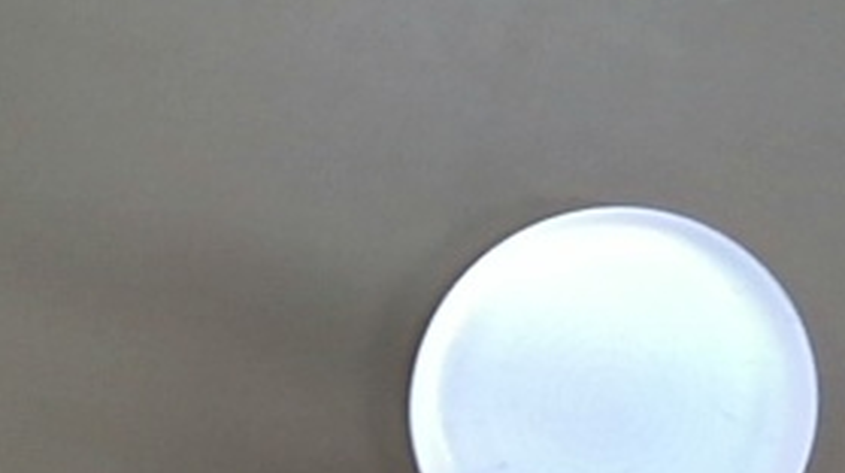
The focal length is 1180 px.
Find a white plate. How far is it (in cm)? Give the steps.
Position in the image: (613, 389)
Opposite edges: (410, 406), (816, 406)
Size in pixels = 816 - 410 = 406 px
Actual size ≈ 18.6 cm
Depth = focal length * actual size / size in pixels = 1180 * 18.6 / 406 = 54.1 cm
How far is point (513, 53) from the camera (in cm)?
53.2
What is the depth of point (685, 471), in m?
0.551
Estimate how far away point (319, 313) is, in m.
0.549
